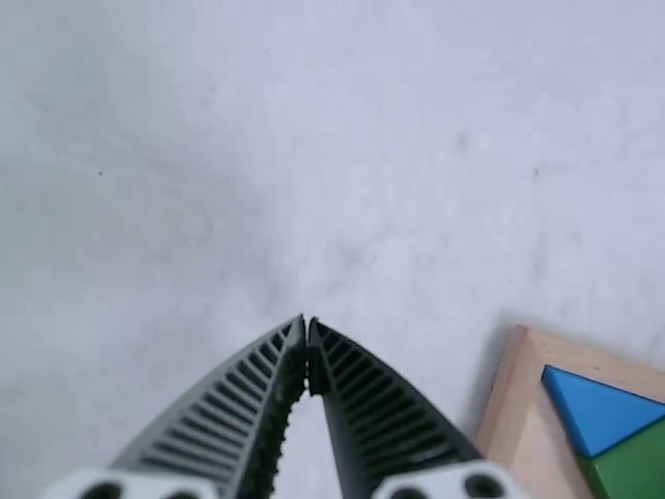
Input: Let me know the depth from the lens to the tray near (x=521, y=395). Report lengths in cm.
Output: Roughly 15.0 cm.
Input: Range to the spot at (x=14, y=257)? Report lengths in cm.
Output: Close to 14.5 cm.
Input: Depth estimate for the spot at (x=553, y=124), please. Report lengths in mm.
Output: Approximately 162 mm.
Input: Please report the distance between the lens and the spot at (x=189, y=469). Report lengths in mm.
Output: Close to 78 mm.
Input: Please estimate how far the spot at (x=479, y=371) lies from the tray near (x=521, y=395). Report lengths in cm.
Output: About 1.4 cm.
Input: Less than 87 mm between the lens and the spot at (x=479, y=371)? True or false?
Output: False.
